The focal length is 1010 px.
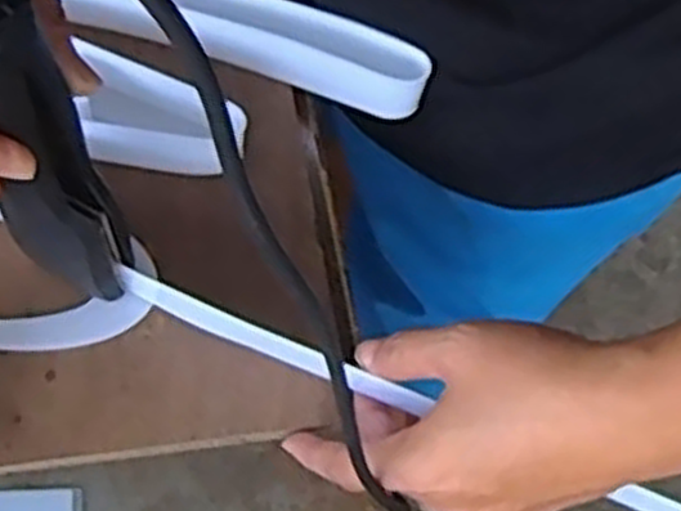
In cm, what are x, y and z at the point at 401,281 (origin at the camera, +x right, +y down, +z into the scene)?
(3.7, 1.6, 64.0)

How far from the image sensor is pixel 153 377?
48.6 cm

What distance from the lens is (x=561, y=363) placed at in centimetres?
39.1

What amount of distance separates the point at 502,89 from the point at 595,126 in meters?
0.046

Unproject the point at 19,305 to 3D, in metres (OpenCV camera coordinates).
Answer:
(-0.161, 0.025, 0.491)

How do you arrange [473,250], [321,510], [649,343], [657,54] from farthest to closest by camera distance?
1. [473,250]
2. [321,510]
3. [657,54]
4. [649,343]

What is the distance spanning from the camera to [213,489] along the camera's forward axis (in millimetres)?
491

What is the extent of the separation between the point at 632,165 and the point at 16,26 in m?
0.345

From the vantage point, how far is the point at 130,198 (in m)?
0.519

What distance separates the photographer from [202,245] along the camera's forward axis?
1.683ft

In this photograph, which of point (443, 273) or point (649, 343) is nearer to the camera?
point (649, 343)

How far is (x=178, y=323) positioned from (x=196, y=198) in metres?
0.070

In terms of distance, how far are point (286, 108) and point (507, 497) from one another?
0.814 ft

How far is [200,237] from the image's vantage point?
51.4 cm

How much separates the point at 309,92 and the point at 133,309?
158mm

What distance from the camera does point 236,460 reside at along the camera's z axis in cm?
49.6

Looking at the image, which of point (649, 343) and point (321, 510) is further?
point (321, 510)

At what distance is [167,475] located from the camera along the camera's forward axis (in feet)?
1.608

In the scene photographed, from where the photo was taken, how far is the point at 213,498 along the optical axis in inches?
19.26

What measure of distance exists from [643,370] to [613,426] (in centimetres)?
2.3

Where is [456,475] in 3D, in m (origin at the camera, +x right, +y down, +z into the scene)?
(0.046, 0.088, 0.413)

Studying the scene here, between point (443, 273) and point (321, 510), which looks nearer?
point (321, 510)

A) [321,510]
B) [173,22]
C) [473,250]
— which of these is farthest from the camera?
[473,250]
